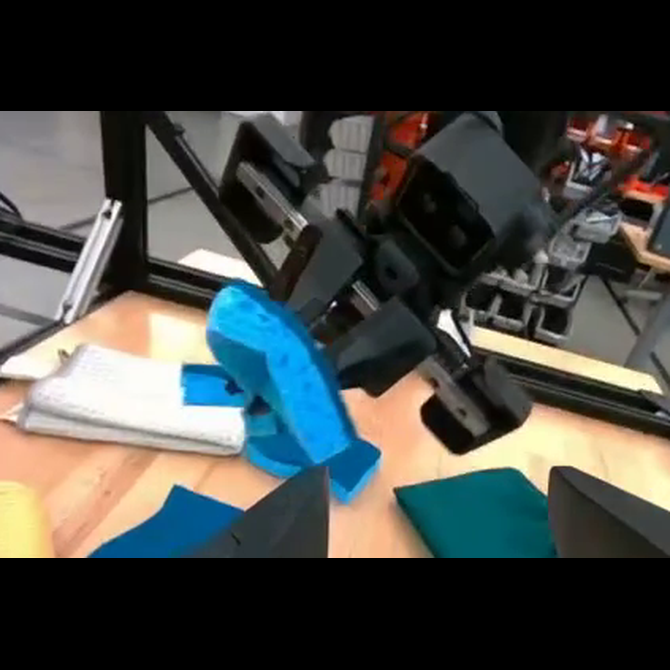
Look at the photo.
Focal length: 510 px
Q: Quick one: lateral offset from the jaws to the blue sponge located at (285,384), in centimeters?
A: 4.5 to the left
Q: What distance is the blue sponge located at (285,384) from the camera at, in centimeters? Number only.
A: 15.5
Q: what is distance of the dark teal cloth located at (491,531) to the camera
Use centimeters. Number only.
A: 40.7
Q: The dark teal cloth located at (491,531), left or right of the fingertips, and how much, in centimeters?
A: 6.3 to the right
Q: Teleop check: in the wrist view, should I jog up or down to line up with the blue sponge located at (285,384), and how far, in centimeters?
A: 0.5 up
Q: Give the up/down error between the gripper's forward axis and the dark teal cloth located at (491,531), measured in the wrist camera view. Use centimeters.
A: 18.6 down
